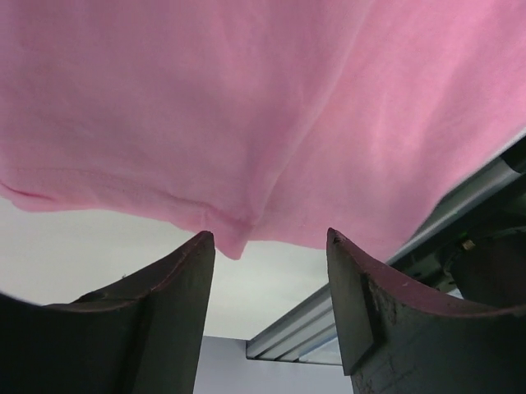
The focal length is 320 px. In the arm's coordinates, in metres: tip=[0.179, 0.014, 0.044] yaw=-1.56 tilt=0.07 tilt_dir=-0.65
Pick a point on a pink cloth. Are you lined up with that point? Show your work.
Pink cloth: pixel (234, 242)
Going straight down, the gripper lands at: (266, 183)
Error right in the picture ≈ -0.022 m
Error up in the picture ≈ -0.048 m
Picture right, in the arm's axes = (cos(yaw), sin(yaw)) = (cos(-1.56), sin(-1.56)) = (0.011, -1.000)
Picture up, in the arm's axes = (-sin(yaw), cos(yaw)) = (1.000, 0.011)
Move = error right × picture right + error up × picture up = -0.022 × (0.011, -1.000) + (-0.048) × (1.000, 0.011) = (-0.048, 0.021) m
Target = tip + move = (0.179, 0.014) + (-0.048, 0.021) = (0.131, 0.035) m
Length of the move = √((-0.048)² + 0.021²) = 0.052 m
Lined up (within 0.02 m)? 0.052 ≥ 0.02, so no
